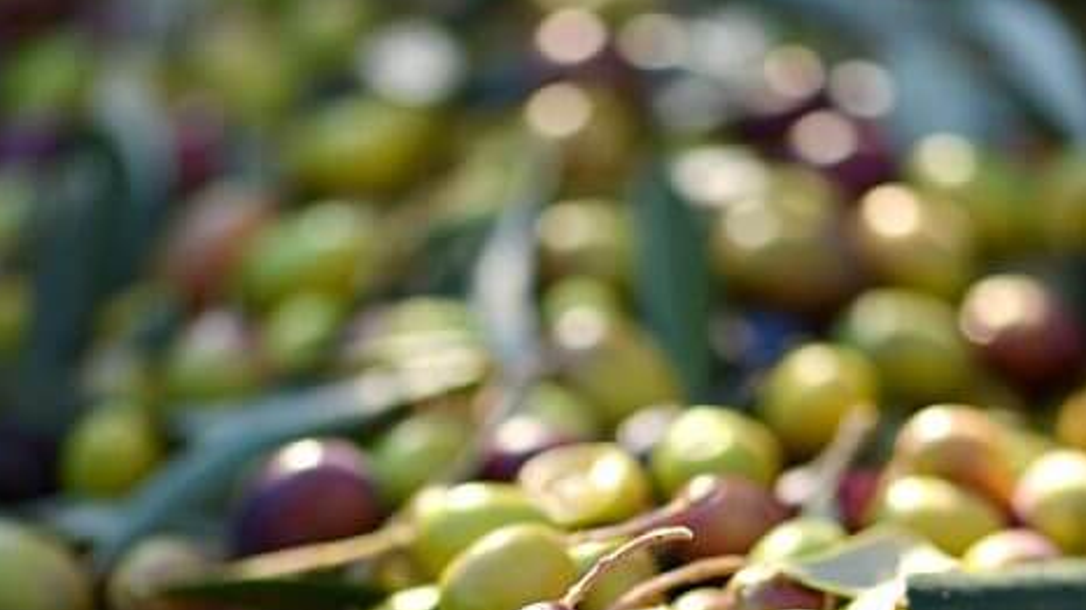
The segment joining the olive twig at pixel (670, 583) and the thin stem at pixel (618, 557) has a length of 0.014 m.
